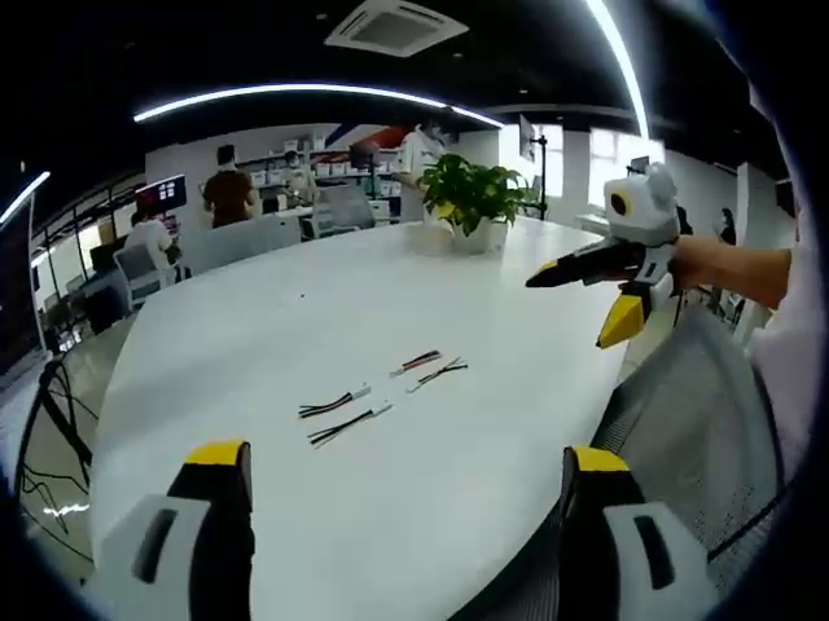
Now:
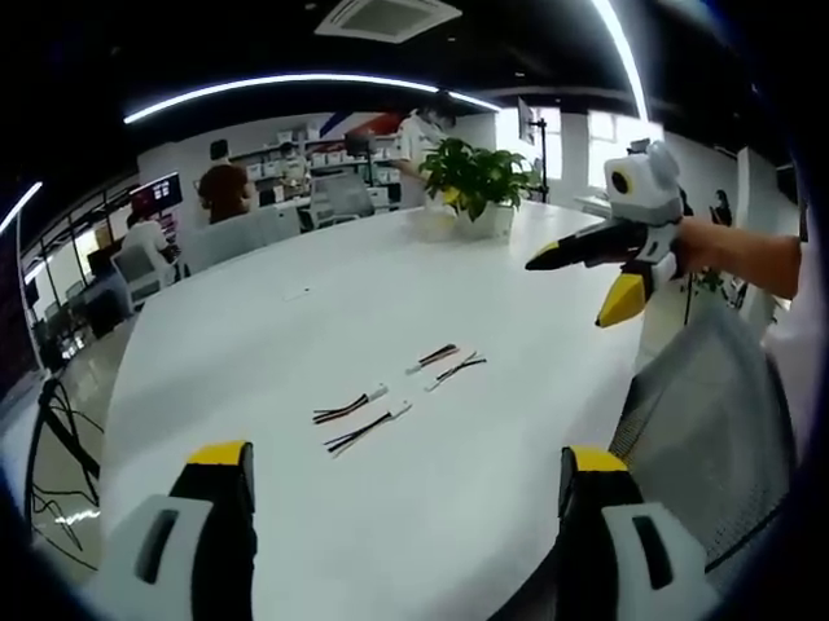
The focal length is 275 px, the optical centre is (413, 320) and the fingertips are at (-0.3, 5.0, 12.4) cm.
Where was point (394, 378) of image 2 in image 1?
[378, 379]
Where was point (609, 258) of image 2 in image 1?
[607, 276]
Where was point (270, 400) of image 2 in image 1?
[260, 396]
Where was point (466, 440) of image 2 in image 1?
[444, 439]
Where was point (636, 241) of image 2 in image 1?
[634, 261]
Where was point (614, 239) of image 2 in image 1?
[612, 258]
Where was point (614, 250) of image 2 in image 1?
[612, 268]
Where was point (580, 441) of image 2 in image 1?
[575, 443]
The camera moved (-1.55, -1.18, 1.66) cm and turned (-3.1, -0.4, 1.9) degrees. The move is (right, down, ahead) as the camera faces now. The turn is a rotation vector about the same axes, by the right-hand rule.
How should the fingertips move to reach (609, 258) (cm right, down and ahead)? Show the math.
Match in image 1: (607, 276)
Lens distortion: too large to triangulate
Estimated depth ~ 21.7 cm
Right of the camera ~ 19.5 cm
Down from the camera ~ -6.2 cm
Offset = (right, down, depth) - fingertips = (19.5, -6.2, 21.7) - (-0.3, 5.0, 12.4) = (19.8, -11.2, 9.3) cm
Between the fingers? no
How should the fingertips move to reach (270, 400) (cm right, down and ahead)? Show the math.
Match in image 1: (260, 396)
Lens distortion: too large to triangulate
Estimated depth ~ 29.7 cm
Right of the camera ~ -17.9 cm
Down from the camera ~ 10.0 cm
Offset = (right, down, depth) - fingertips = (-17.9, 10.0, 29.7) - (-0.3, 5.0, 12.4) = (-17.6, 5.0, 17.3) cm
Between the fingers? no
